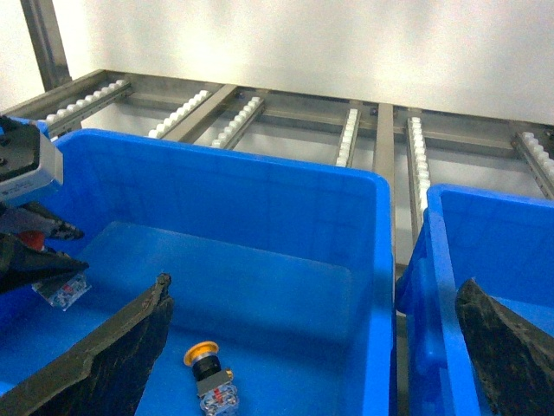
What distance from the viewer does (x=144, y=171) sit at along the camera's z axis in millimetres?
477

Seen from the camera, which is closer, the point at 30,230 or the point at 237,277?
the point at 30,230

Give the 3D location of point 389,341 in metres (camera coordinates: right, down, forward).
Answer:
(0.076, 0.089, 0.248)

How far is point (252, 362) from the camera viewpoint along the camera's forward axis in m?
0.394

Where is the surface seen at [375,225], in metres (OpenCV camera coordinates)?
(0.092, 0.008, 0.347)

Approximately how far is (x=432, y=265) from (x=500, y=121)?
792mm

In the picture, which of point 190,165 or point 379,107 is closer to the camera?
point 190,165

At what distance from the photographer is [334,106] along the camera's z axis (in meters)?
0.978

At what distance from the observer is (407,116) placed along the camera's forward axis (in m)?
0.943

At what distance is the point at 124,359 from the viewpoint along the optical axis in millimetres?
75

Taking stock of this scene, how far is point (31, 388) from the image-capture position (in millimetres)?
62

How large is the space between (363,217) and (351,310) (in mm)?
114

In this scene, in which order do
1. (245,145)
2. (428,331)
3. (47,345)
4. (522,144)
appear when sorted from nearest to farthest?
(428,331) < (47,345) < (522,144) < (245,145)

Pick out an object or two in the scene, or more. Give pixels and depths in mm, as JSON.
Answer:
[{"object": "metal roller rack", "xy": [346, 130], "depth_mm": 869}]

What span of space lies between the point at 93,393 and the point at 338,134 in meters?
0.991

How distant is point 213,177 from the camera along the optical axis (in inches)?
17.82

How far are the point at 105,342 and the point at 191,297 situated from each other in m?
0.403

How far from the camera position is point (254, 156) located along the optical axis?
0.426 metres
